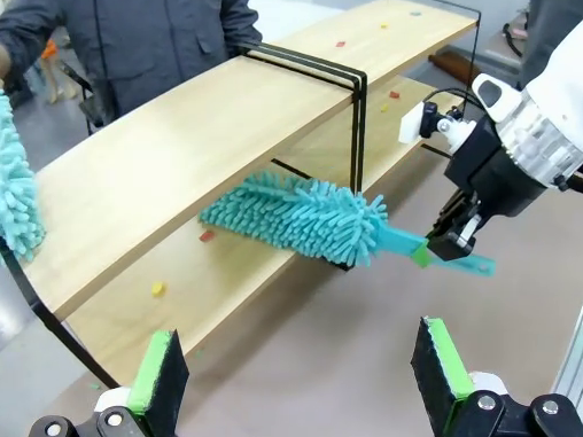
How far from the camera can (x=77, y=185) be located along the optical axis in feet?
1.255

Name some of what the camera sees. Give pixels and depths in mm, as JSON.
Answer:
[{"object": "two-tier shelves", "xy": [196, 143], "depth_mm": 412}]

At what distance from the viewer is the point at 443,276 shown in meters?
0.685

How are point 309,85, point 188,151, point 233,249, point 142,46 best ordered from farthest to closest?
point 142,46
point 233,249
point 309,85
point 188,151

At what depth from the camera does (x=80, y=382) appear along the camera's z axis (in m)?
0.555

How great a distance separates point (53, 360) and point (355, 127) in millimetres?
1573

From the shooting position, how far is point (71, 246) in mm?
327

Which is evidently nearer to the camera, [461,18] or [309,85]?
[309,85]

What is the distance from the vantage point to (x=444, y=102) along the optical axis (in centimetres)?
78.3

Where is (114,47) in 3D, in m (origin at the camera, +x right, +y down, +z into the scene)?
(-0.340, -0.329, 0.703)

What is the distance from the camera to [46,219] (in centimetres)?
35.2

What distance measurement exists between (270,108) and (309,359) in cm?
36.8

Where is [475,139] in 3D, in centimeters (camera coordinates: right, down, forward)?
(16.9, -7.4, 35.4)

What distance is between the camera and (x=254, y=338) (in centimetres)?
62.7

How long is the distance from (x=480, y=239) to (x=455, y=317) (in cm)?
18.8

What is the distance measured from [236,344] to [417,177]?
0.518 metres

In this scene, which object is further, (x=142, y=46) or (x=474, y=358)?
(x=142, y=46)

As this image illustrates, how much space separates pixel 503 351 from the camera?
573 millimetres
